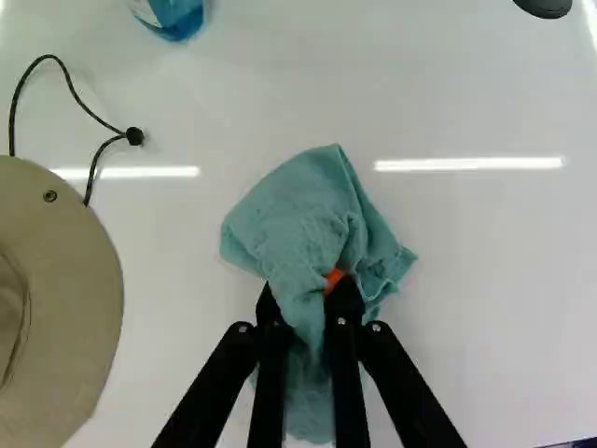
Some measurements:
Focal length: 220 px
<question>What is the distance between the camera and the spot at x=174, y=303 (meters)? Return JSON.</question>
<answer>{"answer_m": 0.211}</answer>
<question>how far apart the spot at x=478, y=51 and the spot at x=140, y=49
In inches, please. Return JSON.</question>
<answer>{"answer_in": 15.2}</answer>
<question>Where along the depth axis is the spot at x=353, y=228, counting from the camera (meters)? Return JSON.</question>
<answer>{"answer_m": 0.141}</answer>
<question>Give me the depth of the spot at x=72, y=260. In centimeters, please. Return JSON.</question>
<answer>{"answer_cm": 21.3}</answer>
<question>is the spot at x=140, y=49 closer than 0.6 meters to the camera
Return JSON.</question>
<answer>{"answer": true}</answer>
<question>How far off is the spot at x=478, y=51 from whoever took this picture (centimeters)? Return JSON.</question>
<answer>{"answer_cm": 24.2}</answer>
